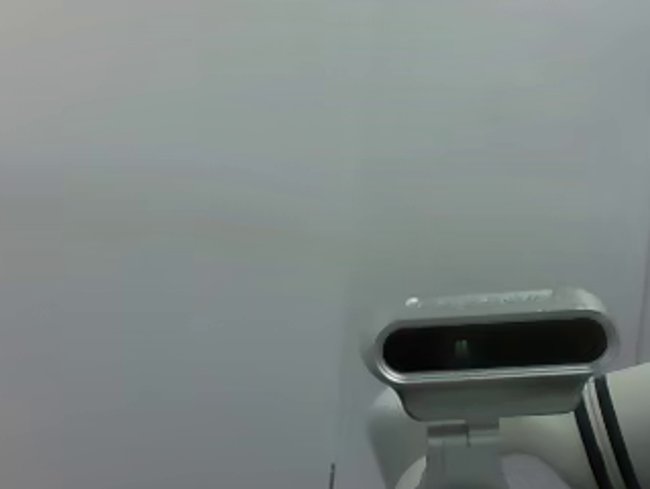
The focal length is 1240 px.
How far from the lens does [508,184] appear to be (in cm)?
87.1

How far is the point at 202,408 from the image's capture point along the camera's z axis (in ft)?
2.78

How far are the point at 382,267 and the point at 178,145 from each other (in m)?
0.17

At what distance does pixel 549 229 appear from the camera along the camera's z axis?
872mm

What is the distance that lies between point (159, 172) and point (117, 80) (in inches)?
2.75

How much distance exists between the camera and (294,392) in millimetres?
853

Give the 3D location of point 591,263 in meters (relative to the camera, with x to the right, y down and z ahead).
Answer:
(0.187, 0.014, 0.873)

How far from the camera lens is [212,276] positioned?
2.802 ft

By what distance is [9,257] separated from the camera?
0.84 m

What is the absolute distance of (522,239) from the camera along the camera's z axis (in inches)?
34.25

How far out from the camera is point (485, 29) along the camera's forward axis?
2.868 feet

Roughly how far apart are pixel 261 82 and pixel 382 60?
8.6 centimetres

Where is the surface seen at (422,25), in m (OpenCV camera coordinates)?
(0.068, -0.154, 0.871)

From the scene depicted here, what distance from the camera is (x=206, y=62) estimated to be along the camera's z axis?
86.0cm

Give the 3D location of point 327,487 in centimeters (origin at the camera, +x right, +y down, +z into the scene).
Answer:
(0.1, 16.7, 85.1)

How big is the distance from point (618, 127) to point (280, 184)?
242mm

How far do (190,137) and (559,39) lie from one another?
0.27 meters

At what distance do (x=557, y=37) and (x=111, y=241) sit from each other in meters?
0.34
